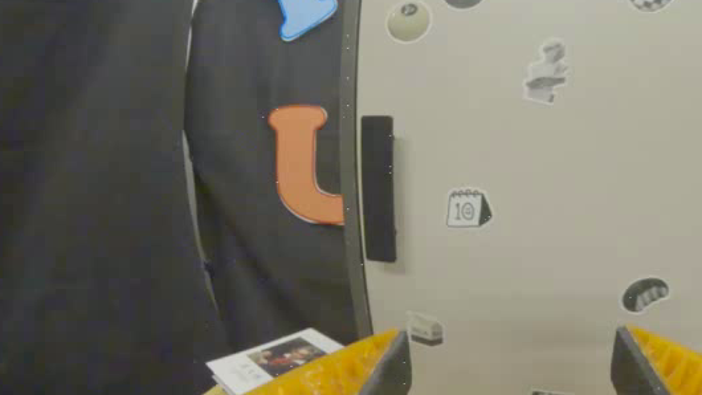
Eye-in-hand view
(1) How far back from the lens is the shoe cabinet at x=556, y=149? No need to be exact.
Solution: About 34 centimeters from the camera.
(2) Checking: how far is the dark vertical handle at x=379, y=188 from my camera right now? No need to be exact.
Solution: Close to 42 centimeters.
(3) quick check: point x=219, y=131 or point x=421, y=192 closer to cam?
Solution: Point x=421, y=192 is closer to the camera.
(4) Measure the straight-line distance from the shoe cabinet at x=556, y=149 to point x=447, y=134. No need to be exact.
Solution: approx 10 centimeters
(5) From this vantage point, how far off is point x=496, y=96? No need to be exact.
Solution: I'd say 36 centimeters.
